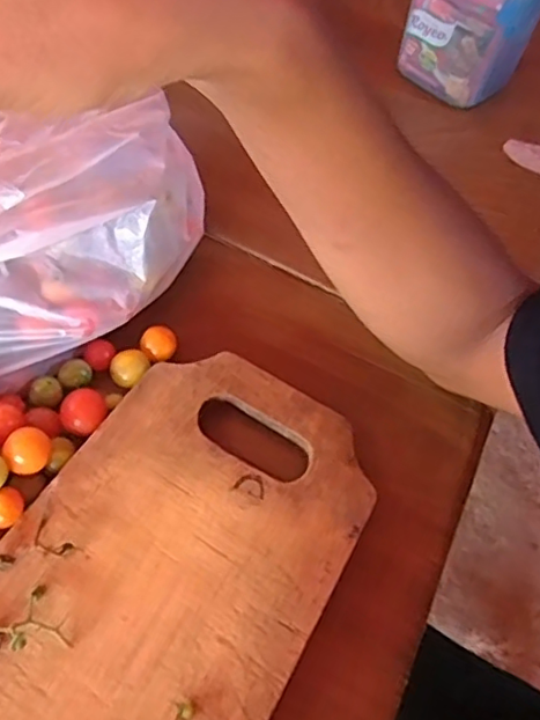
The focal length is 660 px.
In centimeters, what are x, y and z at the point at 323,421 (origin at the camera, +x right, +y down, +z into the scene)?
(2.8, 3.1, 35.2)

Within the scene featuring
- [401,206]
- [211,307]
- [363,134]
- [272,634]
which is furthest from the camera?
[211,307]

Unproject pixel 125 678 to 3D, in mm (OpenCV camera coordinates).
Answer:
(-58, 126, 287)

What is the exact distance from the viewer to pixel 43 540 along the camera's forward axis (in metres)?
0.31

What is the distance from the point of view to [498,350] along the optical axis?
312 mm

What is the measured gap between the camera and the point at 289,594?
1.010 feet

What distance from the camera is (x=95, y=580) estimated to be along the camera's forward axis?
1.002ft

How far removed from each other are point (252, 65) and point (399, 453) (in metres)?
0.26

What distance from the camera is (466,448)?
37.1 cm

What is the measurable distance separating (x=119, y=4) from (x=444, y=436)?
0.982 feet

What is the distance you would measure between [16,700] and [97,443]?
0.348 feet

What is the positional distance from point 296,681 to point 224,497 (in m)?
0.08

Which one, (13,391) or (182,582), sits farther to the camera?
(13,391)

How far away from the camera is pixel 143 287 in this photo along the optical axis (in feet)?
1.17

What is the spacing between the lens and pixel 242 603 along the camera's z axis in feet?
1.00

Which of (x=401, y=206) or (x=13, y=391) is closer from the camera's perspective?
(x=401, y=206)

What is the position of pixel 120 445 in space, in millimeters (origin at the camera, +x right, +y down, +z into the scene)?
(-72, 40, 334)

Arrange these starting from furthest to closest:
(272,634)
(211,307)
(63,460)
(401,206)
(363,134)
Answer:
1. (211,307)
2. (63,460)
3. (272,634)
4. (401,206)
5. (363,134)

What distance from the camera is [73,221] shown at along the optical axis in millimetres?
321

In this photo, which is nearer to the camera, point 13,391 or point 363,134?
point 363,134

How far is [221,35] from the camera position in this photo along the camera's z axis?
0.467 ft

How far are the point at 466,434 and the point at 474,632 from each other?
2.618ft

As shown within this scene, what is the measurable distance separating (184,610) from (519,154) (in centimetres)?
41.5
